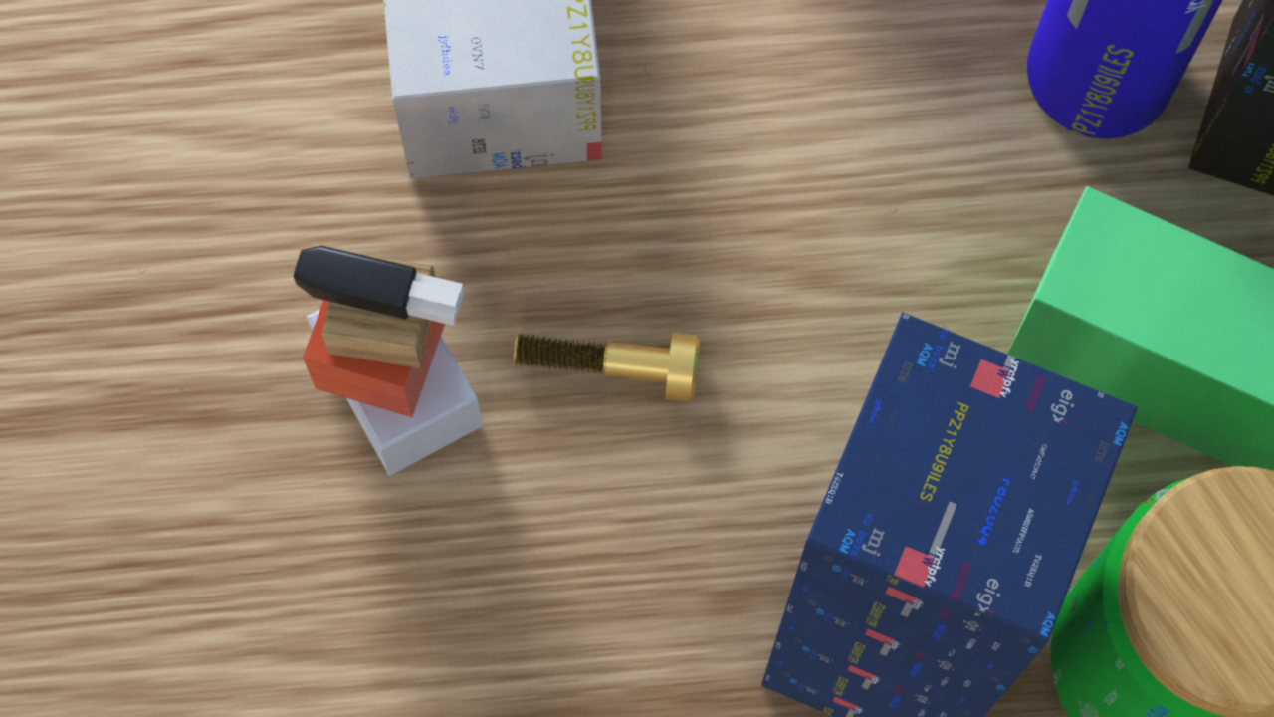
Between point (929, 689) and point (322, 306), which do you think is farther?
point (322, 306)

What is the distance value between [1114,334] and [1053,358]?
0.146ft

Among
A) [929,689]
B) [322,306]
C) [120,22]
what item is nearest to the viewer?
[929,689]

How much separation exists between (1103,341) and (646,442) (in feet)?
0.52

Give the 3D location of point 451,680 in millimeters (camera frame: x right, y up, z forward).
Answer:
(-62, -107, 799)

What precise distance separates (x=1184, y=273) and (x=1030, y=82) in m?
0.12

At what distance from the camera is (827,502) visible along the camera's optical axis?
607 mm

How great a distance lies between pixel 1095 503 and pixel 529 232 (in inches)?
11.67

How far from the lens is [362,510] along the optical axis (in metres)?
0.82

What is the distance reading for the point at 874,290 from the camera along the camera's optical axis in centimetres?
84.2

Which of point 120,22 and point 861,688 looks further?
point 120,22

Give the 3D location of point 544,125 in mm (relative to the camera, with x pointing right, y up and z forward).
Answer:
(-31, 79, 822)

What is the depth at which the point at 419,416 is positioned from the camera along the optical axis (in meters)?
0.79

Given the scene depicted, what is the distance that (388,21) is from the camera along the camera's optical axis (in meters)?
0.80

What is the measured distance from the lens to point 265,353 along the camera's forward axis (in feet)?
2.73

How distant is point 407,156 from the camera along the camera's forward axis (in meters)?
0.83

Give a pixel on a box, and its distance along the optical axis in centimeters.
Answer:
(946, 532), 60.5 centimeters

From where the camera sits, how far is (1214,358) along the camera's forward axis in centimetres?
76.6

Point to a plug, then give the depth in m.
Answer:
(376, 285), 0.734 m
